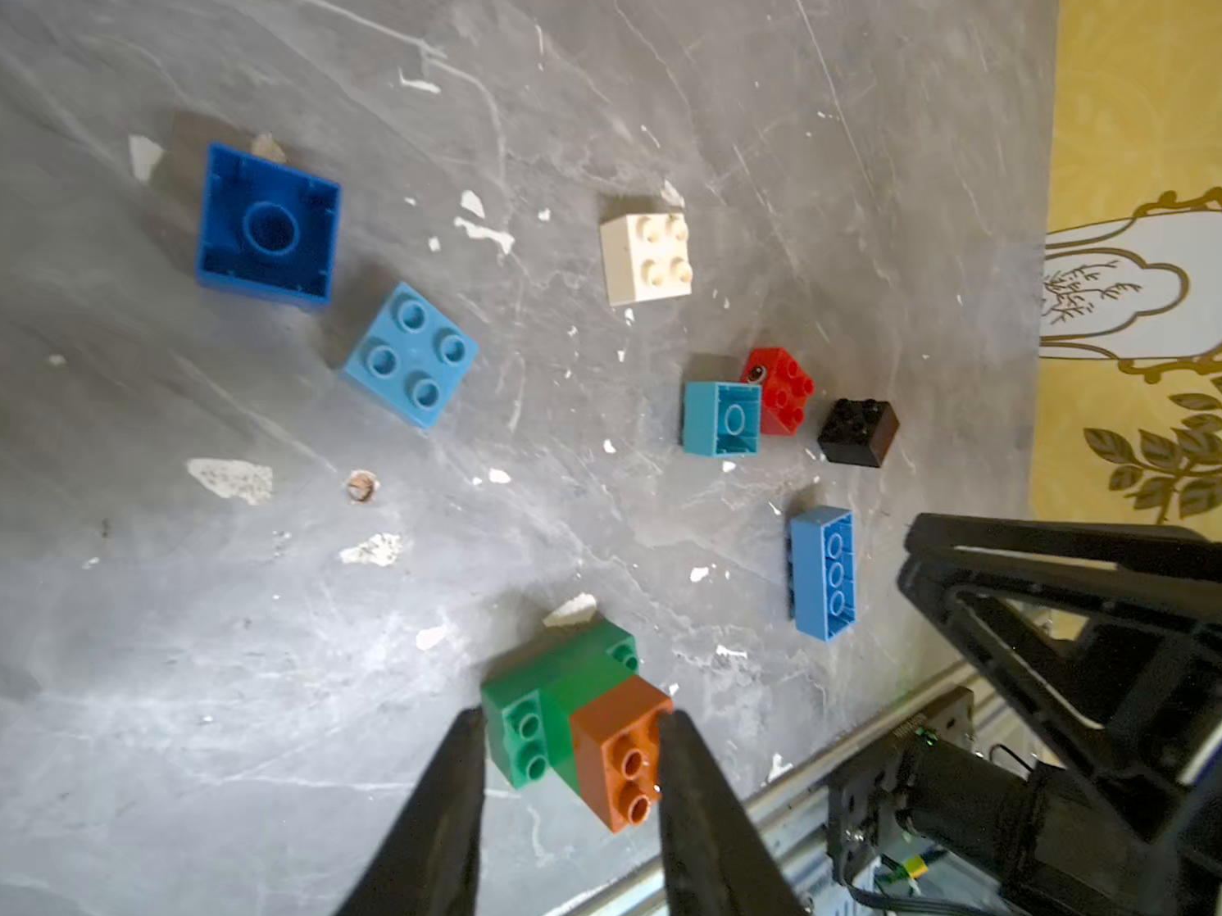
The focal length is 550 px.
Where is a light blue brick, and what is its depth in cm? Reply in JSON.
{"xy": [410, 358], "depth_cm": 17.0}
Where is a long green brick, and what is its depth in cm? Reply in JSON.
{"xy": [530, 696], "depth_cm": 20.2}
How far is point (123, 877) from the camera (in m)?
0.152
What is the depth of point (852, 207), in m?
0.336
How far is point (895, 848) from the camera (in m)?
0.378
